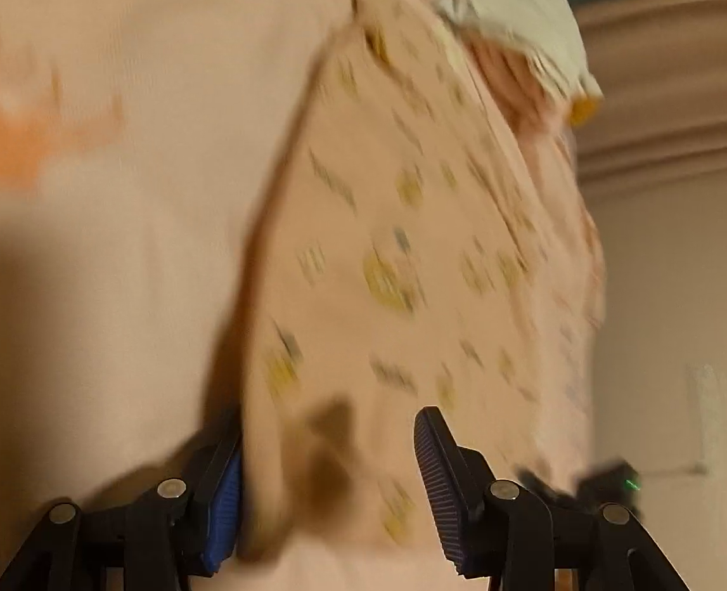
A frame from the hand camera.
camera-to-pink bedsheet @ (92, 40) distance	77 mm.
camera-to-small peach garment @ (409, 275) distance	194 mm.
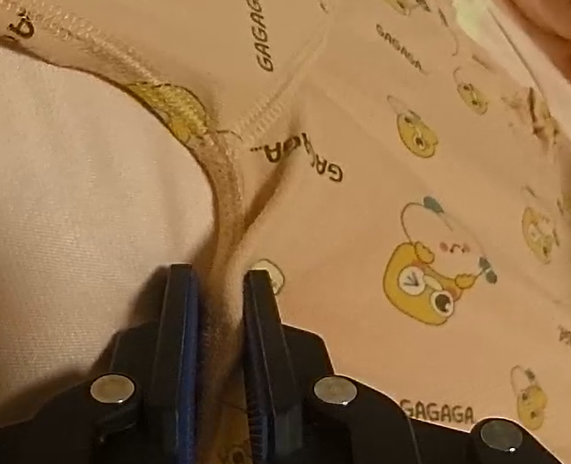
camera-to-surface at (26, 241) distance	86 mm.
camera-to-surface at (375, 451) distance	71 mm.
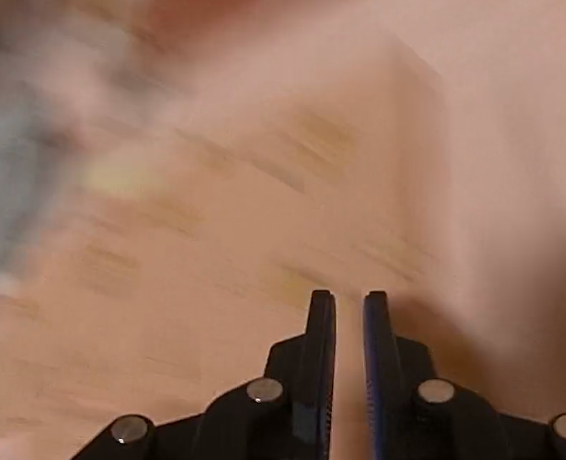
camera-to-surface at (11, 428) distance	311 mm.
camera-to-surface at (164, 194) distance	265 mm.
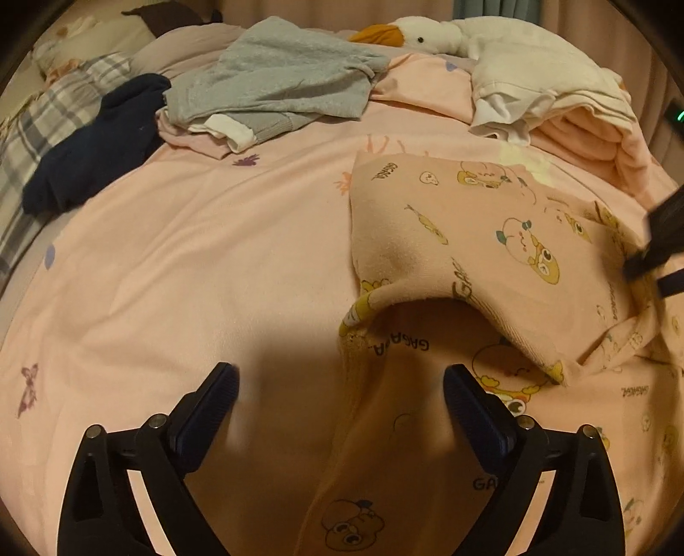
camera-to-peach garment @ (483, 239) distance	126 mm.
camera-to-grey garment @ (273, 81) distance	214 mm.
